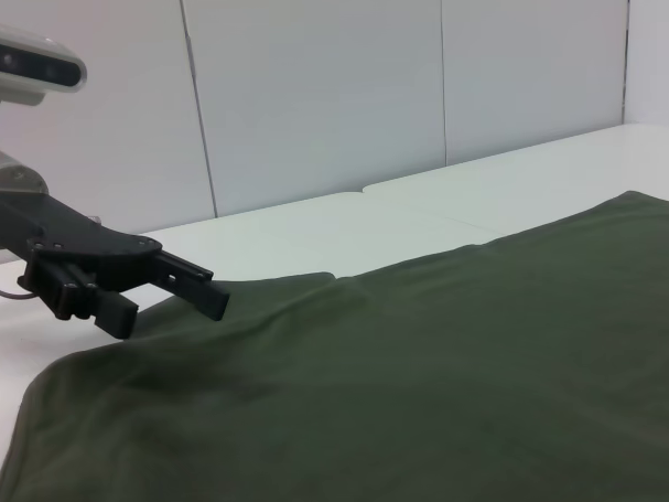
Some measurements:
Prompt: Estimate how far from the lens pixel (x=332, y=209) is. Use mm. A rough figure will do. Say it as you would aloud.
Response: eight hundred ninety millimetres

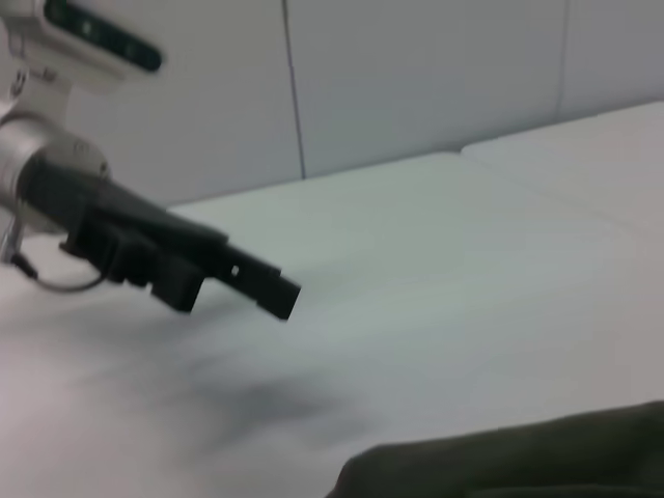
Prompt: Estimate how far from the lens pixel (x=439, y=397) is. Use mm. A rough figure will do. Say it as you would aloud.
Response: three hundred eighty-three millimetres

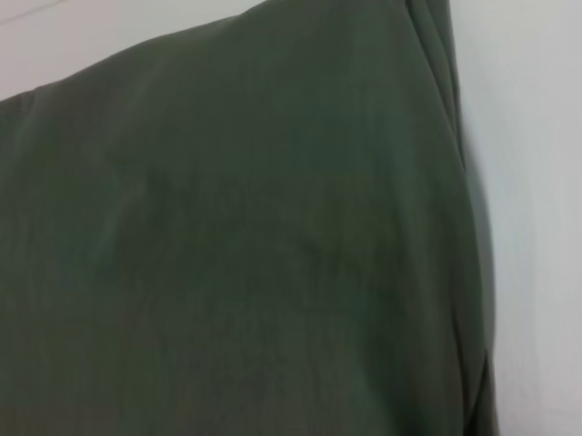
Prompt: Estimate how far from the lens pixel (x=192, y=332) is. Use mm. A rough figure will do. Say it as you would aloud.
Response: two hundred fifty-six millimetres

